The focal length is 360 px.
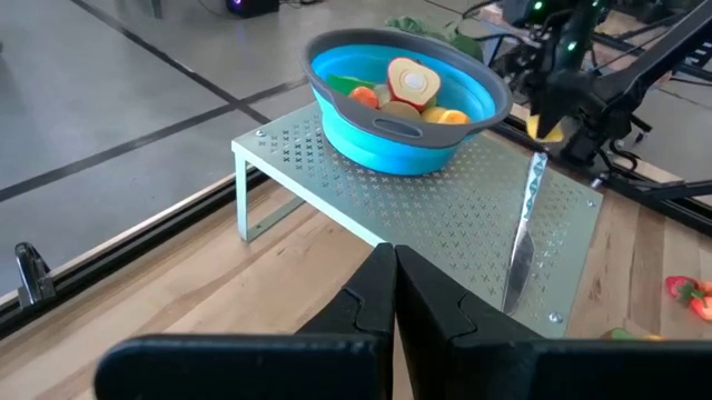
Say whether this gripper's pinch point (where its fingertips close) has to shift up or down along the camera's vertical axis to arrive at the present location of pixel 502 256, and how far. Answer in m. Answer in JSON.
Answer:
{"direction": "down", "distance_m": 0.024}

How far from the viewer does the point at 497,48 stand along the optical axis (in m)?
1.60

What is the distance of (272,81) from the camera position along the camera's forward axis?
2.51 meters

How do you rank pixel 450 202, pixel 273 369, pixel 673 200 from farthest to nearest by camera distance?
pixel 673 200 > pixel 450 202 > pixel 273 369

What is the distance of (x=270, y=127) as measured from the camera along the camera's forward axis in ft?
1.21

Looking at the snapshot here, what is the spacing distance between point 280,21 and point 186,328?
3.52 meters

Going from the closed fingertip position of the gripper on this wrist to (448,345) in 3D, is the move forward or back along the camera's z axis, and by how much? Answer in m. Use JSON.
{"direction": "back", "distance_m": 0.051}

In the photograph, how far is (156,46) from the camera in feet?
8.47

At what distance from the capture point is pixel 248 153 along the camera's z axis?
339 mm

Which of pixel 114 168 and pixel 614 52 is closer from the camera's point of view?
pixel 614 52

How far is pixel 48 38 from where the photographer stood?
2386mm

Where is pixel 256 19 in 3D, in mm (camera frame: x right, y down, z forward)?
(-929, -1681, 3272)

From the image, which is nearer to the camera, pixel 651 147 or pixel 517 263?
pixel 517 263

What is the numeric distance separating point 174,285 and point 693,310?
0.67 m

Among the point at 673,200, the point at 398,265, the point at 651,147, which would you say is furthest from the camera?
the point at 651,147

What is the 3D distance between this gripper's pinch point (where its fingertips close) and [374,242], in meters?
0.18

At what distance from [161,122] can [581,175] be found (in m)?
2.01

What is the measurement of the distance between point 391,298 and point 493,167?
0.35 m

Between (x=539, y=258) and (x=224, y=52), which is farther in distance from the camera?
(x=224, y=52)

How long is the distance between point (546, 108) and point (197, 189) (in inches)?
59.11

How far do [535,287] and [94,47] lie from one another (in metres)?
3.10

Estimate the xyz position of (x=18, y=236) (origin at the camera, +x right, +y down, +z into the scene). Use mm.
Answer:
(-1257, 122, 1320)

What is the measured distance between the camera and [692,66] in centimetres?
146.7

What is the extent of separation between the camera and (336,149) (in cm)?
35.9

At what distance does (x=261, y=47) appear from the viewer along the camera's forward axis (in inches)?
113.43

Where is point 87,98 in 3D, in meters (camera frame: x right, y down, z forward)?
(-1.527, -0.592, 2.010)

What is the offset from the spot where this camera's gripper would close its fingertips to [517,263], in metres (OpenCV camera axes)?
(0.118, 0.030, 0.178)
